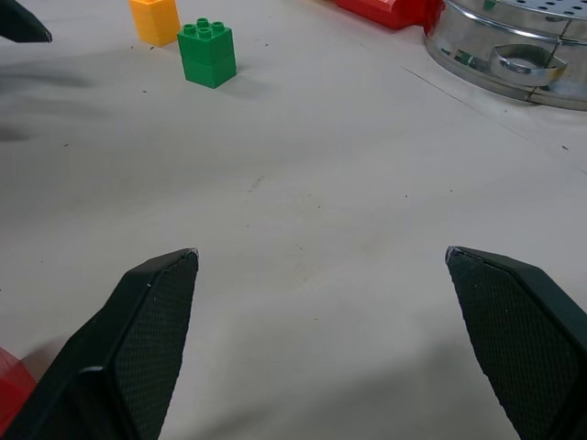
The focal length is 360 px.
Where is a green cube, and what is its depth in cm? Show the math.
Pixel: (206, 55)
Edge pixels: (181, 56), (234, 50)
Size in pixels = √((234 − 181)² + (56 − 50)²) = 53 px
Real size ≈ 4.2 cm
Depth = focal length × real size ÷ size in pixels = 360 × 4.2 ÷ 53 = 28.5 cm
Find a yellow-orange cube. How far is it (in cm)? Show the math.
Pixel: (154, 19)
Edge pixels: (134, 23), (180, 23)
Size in pixels = 180 − 134 = 46 px
Real size ≈ 4.2 cm
Depth = focal length × real size ÷ size in pixels = 360 × 4.2 ÷ 46 = 32.9 cm
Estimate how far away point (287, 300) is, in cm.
15.9
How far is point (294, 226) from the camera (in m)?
0.194
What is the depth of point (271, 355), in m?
0.137
